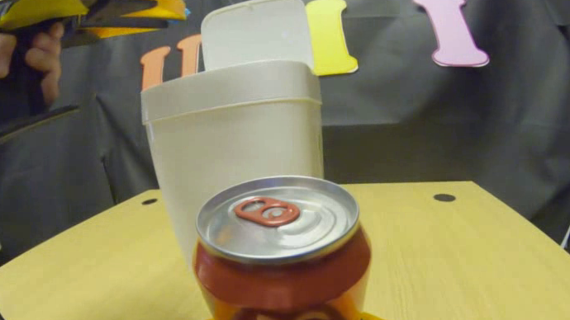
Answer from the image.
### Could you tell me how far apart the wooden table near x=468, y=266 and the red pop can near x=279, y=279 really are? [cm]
34.4

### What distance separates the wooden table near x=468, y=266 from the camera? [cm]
26.8

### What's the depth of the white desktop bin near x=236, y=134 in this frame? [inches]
10.2

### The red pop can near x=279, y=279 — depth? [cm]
7.0

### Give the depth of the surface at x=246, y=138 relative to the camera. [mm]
260

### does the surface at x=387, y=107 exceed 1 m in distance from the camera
no

